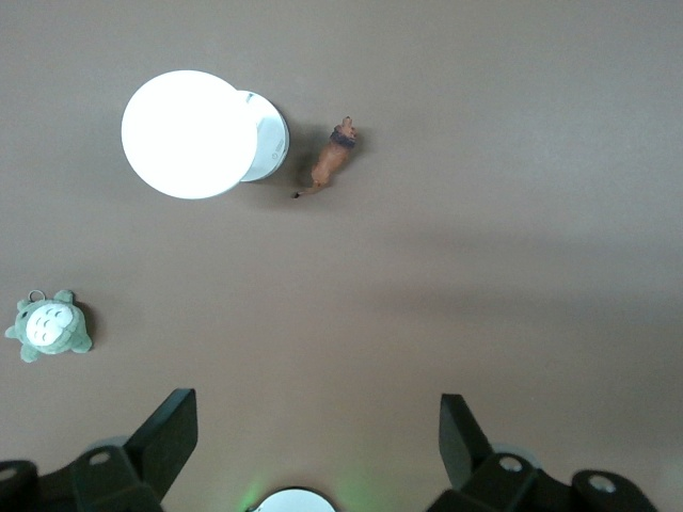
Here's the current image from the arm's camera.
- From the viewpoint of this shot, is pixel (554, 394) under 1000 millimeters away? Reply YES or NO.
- YES.
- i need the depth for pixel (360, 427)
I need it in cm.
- 67.6 centimeters.
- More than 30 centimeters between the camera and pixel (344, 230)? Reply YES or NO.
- YES.
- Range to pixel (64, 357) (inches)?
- 25.6 inches.
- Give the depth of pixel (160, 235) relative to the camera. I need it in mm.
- 610 millimeters.
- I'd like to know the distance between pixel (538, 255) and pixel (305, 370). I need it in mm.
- 399 millimeters.
